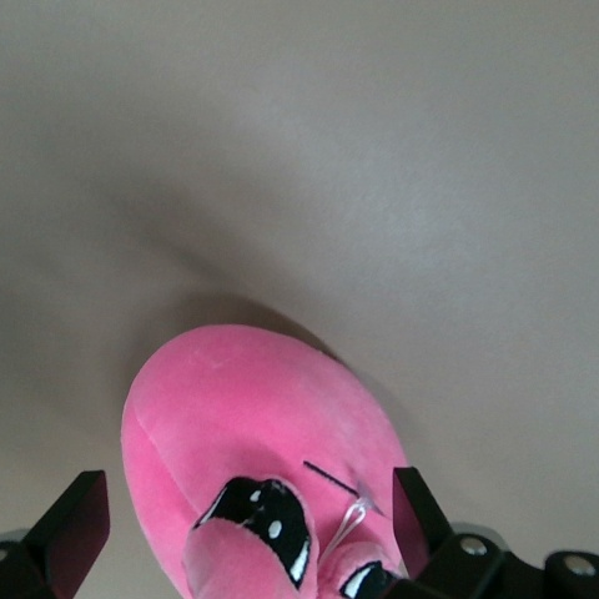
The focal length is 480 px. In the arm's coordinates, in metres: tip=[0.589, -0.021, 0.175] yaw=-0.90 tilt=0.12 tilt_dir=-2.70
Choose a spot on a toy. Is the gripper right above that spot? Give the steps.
Toy: at (255, 423)
Where the gripper would land: (261, 396)
Error right in the image ≈ -0.003 m
Error up in the image ≈ -0.008 m
Image right, in the arm's axes = (cos(yaw), sin(yaw)) = (cos(-0.90), sin(-0.90)) = (0.622, -0.783)
Image up, in the arm's axes = (-sin(yaw), cos(yaw)) = (0.783, 0.622)
Move = error right * image right + error up * image up = -0.003 * (0.622, -0.783) + (-0.008) * (0.783, 0.622) = (-0.008, -0.003) m
Target = tip + move = (0.589, -0.021) + (-0.008, -0.003) = (0.581, -0.024) m
Distance to move = sqrt((-0.008)^2 + (-0.003)^2) = 0.009 m
Lined up (within 0.02 m)? 0.009 < 0.02, so yes
